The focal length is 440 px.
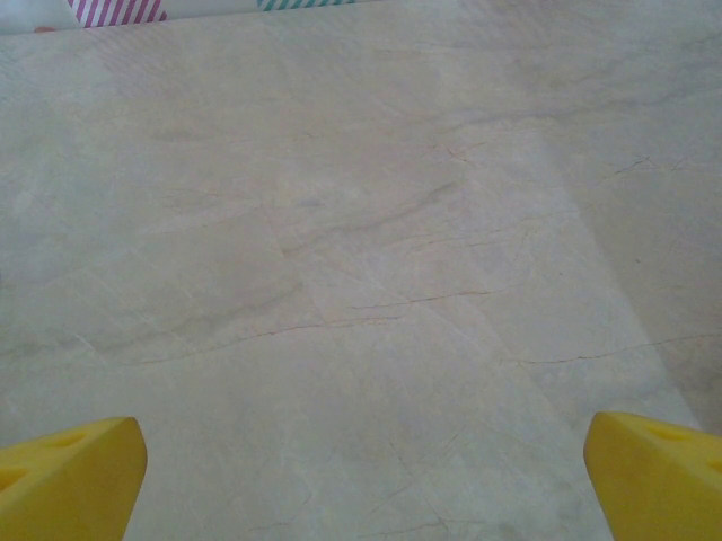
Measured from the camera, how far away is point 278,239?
219 millimetres

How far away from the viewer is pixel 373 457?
15.1 centimetres

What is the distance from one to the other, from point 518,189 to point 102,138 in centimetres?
26.4

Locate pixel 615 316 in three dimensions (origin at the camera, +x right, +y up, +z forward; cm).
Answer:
(10.3, -1.8, 17.5)

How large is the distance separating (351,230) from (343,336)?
0.059m

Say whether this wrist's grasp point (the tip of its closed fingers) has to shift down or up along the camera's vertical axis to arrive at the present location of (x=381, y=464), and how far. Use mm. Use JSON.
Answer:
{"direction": "down", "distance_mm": 30}

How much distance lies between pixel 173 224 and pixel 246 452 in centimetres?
13.0

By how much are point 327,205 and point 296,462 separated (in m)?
0.127

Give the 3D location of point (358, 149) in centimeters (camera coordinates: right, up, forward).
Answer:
(0.1, 7.1, 25.7)

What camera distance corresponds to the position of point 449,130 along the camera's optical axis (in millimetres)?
260

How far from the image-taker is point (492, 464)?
0.146 metres

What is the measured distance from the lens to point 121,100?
1.052 ft

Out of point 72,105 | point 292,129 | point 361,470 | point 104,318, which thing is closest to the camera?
point 361,470

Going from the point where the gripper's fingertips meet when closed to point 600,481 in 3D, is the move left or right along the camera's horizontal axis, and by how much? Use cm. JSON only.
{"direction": "right", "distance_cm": 4.8}

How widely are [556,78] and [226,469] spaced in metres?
0.291

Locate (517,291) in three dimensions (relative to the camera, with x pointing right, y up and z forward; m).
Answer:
(0.068, -0.008, 0.186)

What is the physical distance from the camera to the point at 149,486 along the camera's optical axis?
0.498 feet

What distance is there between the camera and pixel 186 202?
0.243 metres

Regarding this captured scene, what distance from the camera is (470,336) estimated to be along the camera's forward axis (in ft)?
0.576

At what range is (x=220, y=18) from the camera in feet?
1.296

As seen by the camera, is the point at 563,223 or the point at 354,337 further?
the point at 563,223

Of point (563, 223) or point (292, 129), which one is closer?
point (563, 223)

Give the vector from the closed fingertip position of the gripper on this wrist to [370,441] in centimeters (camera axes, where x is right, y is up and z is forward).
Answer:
(0.4, -2.4, 6.2)

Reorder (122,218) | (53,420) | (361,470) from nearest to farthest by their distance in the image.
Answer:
(361,470), (53,420), (122,218)

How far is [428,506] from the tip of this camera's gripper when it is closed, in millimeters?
65

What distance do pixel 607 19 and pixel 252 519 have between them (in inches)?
15.38

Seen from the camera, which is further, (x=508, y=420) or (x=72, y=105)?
(x=72, y=105)
